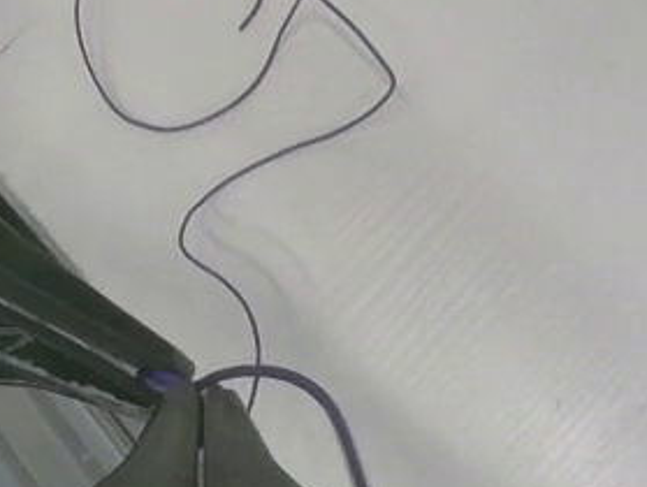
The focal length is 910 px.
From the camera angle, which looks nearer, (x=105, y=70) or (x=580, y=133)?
(x=580, y=133)

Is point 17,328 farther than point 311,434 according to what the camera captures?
No

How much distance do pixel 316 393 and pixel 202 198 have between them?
103 mm

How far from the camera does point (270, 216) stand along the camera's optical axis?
38.7 centimetres

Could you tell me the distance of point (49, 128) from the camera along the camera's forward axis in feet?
1.450

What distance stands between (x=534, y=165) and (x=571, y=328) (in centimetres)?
6.4

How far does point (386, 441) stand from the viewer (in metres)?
0.344

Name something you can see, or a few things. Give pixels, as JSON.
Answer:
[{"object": "thin dark cable", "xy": [237, 103]}]

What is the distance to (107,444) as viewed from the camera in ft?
1.253

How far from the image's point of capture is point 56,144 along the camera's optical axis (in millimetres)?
438

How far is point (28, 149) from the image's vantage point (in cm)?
44.3

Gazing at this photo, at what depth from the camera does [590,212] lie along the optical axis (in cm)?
34.5

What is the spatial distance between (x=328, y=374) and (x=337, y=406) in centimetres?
1.4

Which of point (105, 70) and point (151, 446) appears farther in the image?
point (105, 70)

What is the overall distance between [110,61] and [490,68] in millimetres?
183

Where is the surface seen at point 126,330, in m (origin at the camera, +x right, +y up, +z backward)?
(-0.034, -0.015, -0.152)

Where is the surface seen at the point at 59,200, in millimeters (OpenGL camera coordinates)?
(-128, 21, -428)

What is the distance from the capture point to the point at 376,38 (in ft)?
1.292
